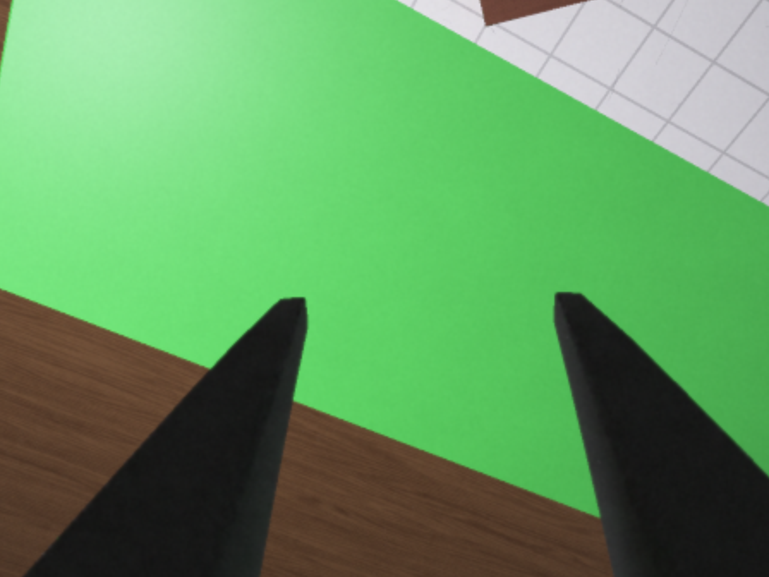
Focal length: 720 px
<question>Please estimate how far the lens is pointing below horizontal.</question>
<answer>54 degrees</answer>
